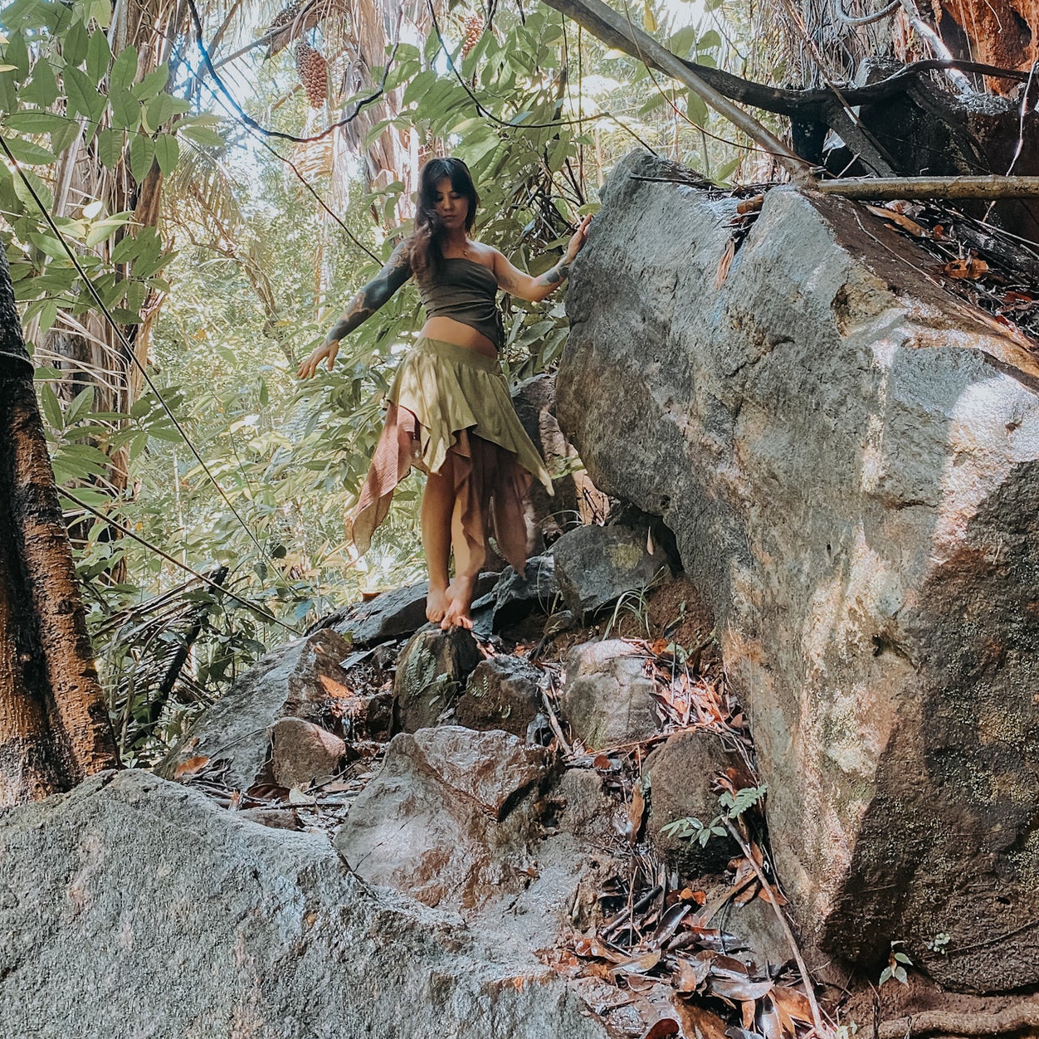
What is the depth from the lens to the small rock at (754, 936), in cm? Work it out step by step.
Edge pixels: (727, 902), (784, 965)
True span across the view ≈ 19.4 cm
Span in pixels = √((784 - 727)² + (965 - 902)²) = 85 px
Focal length ≈ 1000 px
Depth = focal length × true span / span in pixels = 1000 × 19.4 / 85 = 228.2 cm
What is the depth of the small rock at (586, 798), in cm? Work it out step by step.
Edge pixels: (586, 769), (586, 835)
True span across the view ≈ 18.5 cm
Span in pixels = 835 - 769 = 66 px
Depth = focal length × true span / span in pixels = 1000 × 18.5 / 66 = 280.3 cm
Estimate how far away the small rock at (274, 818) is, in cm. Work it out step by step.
Edge pixels: (240, 814), (298, 819)
True span across the view ≈ 16.2 cm
Span in pixels = √((298 - 240)² + (819 - 814)²) = 58 px
Depth = focal length × true span / span in pixels = 1000 × 16.2 / 58 = 279.3 cm
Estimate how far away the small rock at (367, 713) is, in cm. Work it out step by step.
Edge pixels: (339, 706), (395, 706)
True span across the view ≈ 20.1 cm
Span in pixels = 395 - 339 = 56 px
Depth = focal length × true span / span in pixels = 1000 × 20.1 / 56 = 358.9 cm
